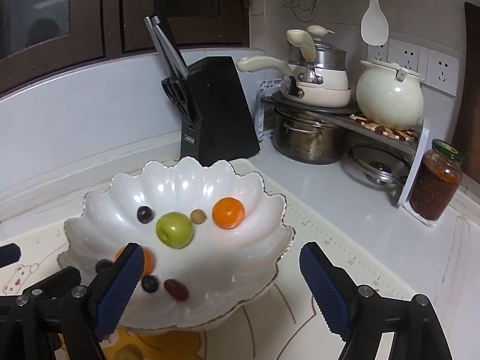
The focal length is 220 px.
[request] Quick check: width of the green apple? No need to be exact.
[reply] Probably around 5cm.
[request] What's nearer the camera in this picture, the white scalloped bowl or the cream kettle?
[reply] It's the white scalloped bowl.
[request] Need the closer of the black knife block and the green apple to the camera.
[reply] The green apple is in front.
